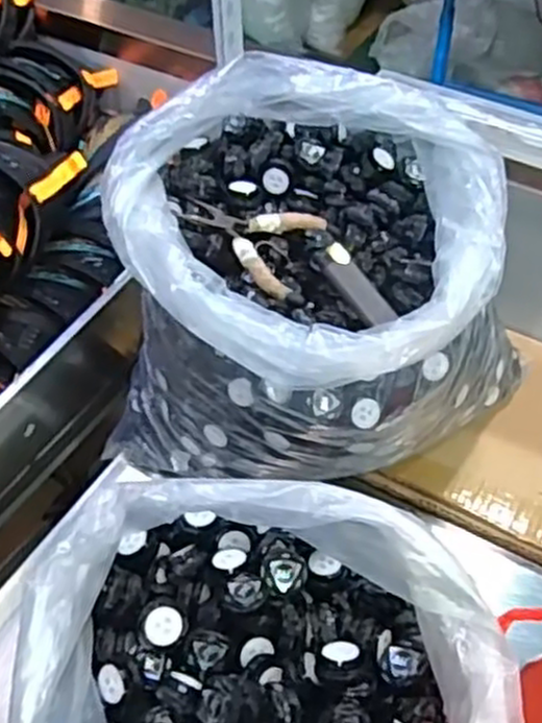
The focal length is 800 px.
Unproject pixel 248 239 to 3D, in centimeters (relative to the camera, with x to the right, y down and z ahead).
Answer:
(-1.6, -8.7, 57.8)

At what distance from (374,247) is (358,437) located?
152 millimetres

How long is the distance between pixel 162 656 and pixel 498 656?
0.183m

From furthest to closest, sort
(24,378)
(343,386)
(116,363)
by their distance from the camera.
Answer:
(116,363)
(24,378)
(343,386)

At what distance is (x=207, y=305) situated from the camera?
491 millimetres

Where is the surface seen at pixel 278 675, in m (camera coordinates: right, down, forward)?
(0.005, 0.171, 0.432)

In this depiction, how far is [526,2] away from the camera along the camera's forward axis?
7.104 feet

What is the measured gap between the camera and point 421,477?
658 mm

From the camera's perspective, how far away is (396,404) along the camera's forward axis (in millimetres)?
509

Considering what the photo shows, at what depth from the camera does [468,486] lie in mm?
652

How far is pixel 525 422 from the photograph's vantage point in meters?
0.695

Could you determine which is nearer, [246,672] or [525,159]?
[246,672]

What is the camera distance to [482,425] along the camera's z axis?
0.696 metres

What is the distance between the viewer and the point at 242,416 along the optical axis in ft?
1.783

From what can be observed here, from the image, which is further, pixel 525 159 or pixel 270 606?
pixel 525 159

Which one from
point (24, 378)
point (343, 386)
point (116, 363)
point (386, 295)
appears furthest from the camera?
point (116, 363)

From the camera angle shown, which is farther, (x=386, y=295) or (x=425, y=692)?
(x=386, y=295)

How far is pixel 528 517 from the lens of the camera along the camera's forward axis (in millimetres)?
631

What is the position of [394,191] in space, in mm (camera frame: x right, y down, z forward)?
(94, -128, 602)

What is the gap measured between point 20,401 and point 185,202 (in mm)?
199

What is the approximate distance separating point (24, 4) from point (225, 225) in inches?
15.89

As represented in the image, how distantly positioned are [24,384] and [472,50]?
2.091 metres

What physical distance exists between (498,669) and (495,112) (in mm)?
488
